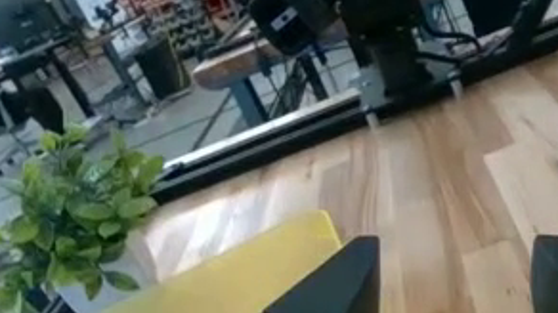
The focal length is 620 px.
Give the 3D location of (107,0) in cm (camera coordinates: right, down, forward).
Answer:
(-124.0, -116.9, 501.3)

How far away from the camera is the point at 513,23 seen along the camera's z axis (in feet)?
2.327

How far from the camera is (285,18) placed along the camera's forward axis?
2.225 feet

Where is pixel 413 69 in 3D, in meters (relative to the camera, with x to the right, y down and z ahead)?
(0.162, -0.105, 0.732)

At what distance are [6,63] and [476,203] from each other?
16.873 feet

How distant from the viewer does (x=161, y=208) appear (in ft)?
2.682

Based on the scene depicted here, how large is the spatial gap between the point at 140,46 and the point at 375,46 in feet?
14.839

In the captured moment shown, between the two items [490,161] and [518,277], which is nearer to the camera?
[518,277]

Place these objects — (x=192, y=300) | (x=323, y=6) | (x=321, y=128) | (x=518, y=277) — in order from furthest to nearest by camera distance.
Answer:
(x=321, y=128)
(x=323, y=6)
(x=192, y=300)
(x=518, y=277)

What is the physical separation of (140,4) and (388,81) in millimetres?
4539

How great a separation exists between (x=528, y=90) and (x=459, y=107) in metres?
0.080

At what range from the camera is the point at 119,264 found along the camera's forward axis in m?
0.526

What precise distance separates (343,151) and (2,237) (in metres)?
0.342

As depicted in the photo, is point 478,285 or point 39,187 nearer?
point 478,285

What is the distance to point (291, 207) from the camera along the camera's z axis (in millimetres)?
636

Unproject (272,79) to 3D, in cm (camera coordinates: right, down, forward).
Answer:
(-1.2, -24.3, 199.6)

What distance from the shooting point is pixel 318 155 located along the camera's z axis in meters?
0.733

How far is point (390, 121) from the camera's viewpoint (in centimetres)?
73.3

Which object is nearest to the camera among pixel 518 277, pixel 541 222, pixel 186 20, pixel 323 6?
pixel 518 277

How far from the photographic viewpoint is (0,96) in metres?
5.153

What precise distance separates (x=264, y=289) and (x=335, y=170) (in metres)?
0.254

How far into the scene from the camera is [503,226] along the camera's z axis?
0.424 meters

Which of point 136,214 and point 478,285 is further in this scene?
point 136,214
